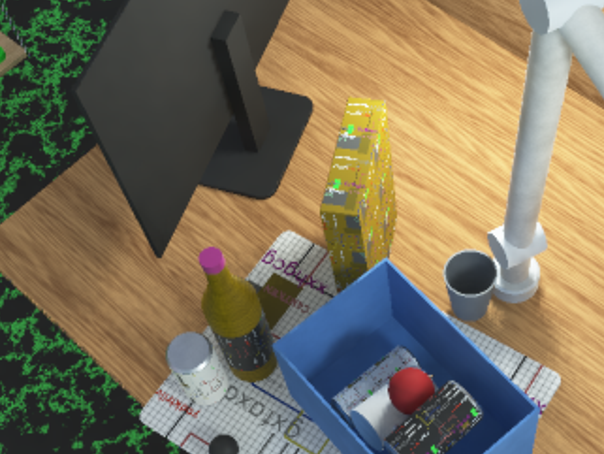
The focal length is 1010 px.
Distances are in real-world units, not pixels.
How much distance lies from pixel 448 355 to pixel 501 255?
0.527ft

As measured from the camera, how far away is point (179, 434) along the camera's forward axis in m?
1.47

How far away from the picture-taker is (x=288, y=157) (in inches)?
67.12

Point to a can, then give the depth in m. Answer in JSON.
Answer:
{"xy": [433, 428], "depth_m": 1.247}

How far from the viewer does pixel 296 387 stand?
1.39m

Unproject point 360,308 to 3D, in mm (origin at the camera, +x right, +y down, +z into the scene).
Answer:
(83, 115, 1432)

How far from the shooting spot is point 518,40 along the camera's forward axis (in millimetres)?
1736

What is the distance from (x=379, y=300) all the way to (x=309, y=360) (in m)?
0.13

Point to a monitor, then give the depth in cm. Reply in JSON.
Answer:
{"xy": [200, 48], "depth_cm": 148.1}

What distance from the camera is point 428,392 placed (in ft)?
4.27

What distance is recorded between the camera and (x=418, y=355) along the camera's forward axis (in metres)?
1.49

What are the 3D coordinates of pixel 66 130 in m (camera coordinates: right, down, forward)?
(-0.634, -0.257, 2.821)

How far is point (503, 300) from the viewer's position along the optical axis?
151.3 cm

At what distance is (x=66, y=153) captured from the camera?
277.9cm

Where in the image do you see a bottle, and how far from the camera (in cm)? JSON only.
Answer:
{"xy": [236, 319], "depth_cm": 134.3}
